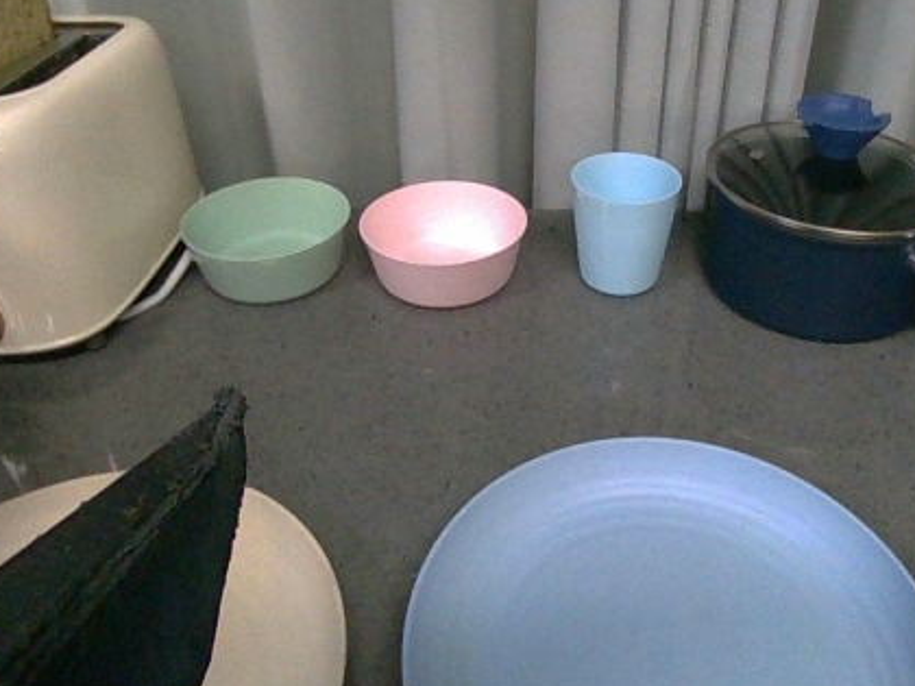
Is the light blue plate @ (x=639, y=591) less than 500 mm from the gripper's fingertips?
A. No
B. Yes

B.

